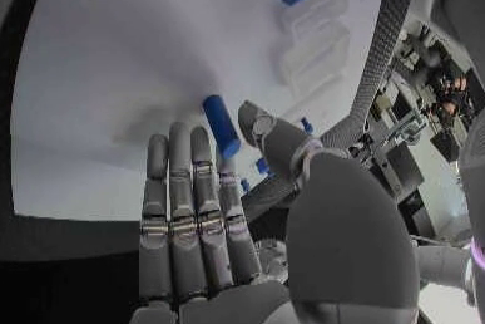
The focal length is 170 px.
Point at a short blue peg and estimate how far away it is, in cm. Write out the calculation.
Pixel: (221, 123)
Edges: (210, 95), (232, 155)
Size in the image = √((232 − 210)² + (155 − 95)²) = 64 px
True size ≈ 4.3 cm
Depth = focal length × true size / size in the image = 170 × 4.3 / 64 = 11.4 cm
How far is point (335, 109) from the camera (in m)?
0.279
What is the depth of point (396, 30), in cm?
17.1
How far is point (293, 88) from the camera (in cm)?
17.0
